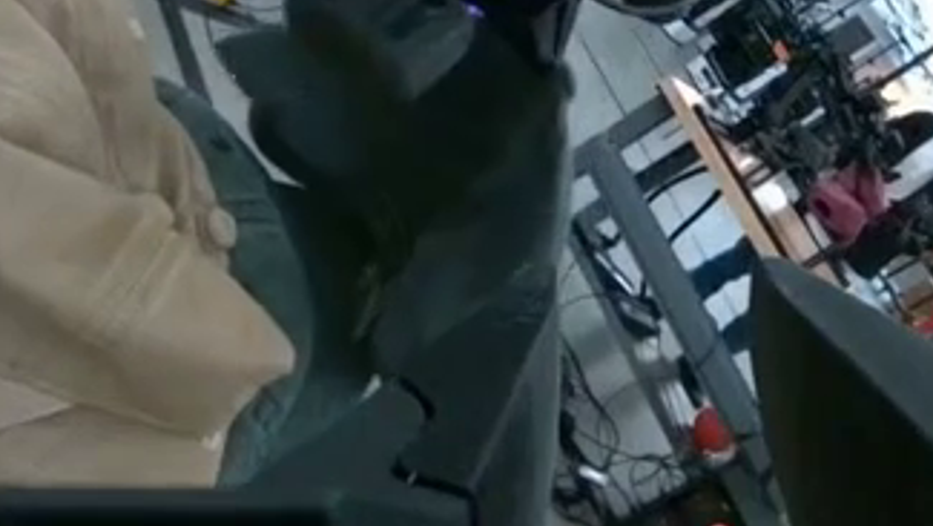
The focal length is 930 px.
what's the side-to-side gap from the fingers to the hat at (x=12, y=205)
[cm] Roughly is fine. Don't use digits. Fourteen centimetres to the left
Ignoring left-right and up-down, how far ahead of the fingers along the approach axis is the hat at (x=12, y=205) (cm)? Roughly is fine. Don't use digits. Eleven centimetres
